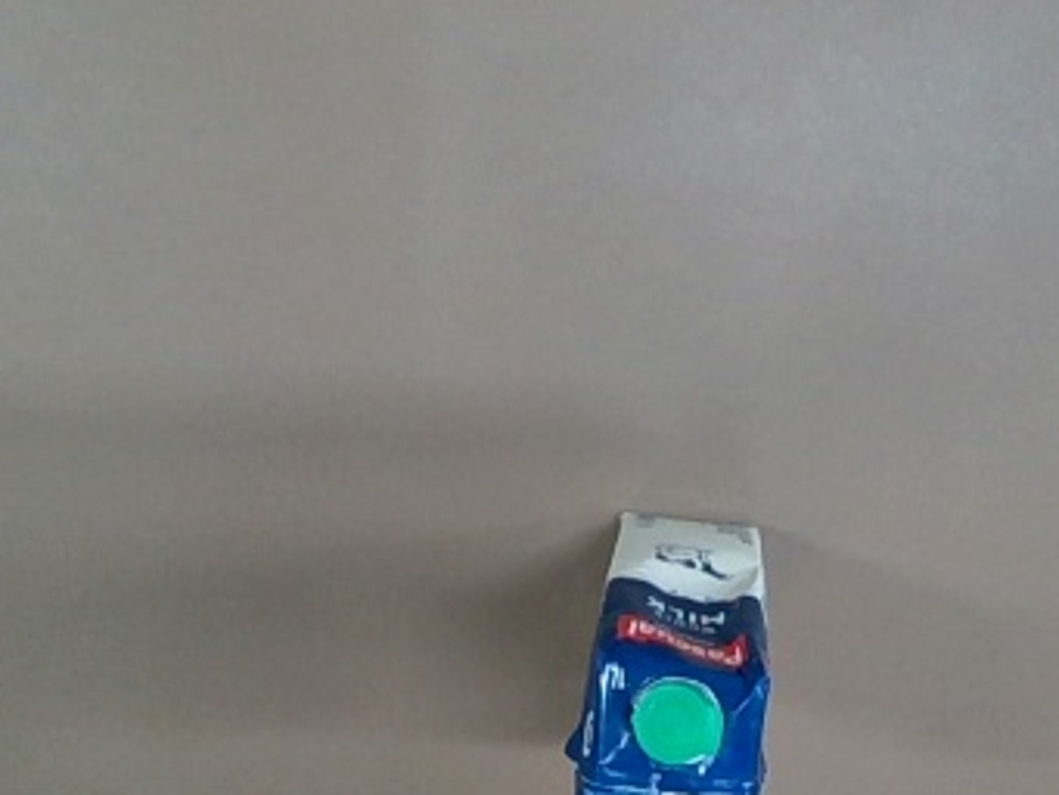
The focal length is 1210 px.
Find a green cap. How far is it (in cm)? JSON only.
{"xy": [681, 718], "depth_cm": 46.6}
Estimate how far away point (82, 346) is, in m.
0.646
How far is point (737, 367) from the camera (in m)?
0.645
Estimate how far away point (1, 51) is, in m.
0.624
